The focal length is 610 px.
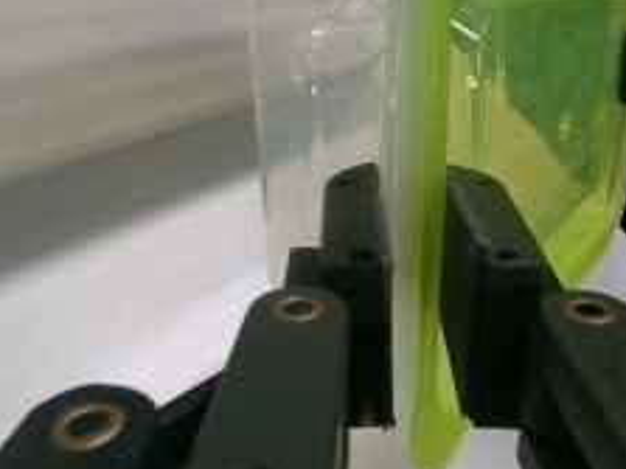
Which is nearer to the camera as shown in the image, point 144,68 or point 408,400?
point 408,400

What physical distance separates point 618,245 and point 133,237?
1.312ft

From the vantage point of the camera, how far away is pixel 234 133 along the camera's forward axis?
34.5cm

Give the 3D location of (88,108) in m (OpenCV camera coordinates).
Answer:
(-0.104, -0.059, 0.294)

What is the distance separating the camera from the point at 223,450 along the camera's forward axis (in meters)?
0.054

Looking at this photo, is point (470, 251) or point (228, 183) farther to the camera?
point (228, 183)

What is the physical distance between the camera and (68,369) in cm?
23.6

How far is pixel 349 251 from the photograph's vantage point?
0.273 feet

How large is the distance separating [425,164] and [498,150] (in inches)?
3.71

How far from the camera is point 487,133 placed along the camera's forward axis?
182 millimetres

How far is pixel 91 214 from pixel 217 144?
0.277 feet

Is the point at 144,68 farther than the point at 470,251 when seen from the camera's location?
Yes

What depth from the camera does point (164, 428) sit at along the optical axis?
64 mm

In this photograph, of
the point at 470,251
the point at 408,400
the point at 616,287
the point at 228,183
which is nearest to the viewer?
the point at 470,251

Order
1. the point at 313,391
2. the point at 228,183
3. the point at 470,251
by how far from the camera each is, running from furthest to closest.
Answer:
the point at 228,183 → the point at 470,251 → the point at 313,391

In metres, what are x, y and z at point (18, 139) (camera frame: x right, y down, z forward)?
(-0.123, -0.040, 0.268)

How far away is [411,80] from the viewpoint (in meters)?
0.098

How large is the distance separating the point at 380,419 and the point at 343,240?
0.026 m

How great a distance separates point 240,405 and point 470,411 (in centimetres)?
4.1

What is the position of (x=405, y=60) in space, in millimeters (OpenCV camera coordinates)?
(15, -28, 98)

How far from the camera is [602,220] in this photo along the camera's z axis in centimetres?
20.8

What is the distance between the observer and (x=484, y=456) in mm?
304

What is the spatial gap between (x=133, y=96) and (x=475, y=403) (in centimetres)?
26.7
